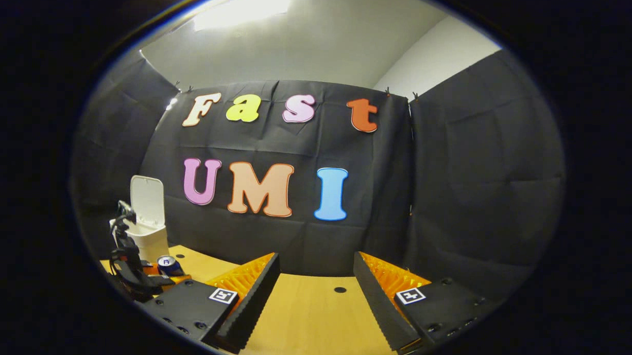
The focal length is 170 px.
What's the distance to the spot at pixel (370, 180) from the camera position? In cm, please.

87.2

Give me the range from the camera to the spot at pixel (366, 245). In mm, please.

809

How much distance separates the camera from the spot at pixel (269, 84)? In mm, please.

984

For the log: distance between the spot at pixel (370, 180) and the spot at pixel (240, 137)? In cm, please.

78.6

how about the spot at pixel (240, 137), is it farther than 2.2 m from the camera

No.

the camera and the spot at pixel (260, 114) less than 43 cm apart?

No.

